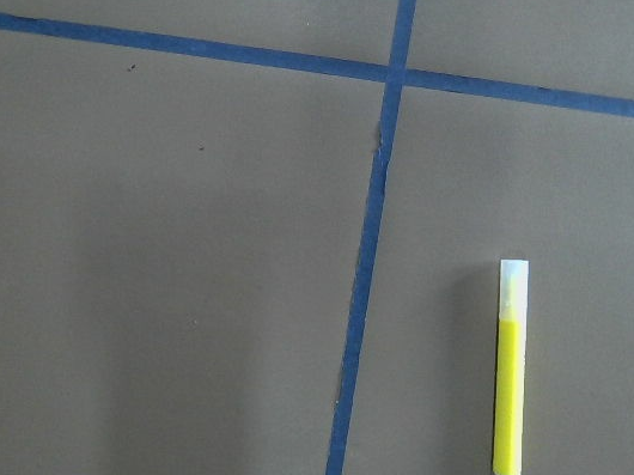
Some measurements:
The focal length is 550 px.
[INFO] the yellow pen at (508, 376) depth: 0.333 metres
[INFO] pixel (342, 135) depth: 0.339 metres
[INFO] pixel (243, 366) depth: 0.339 metres
[INFO] pixel (8, 1) depth: 0.339 metres
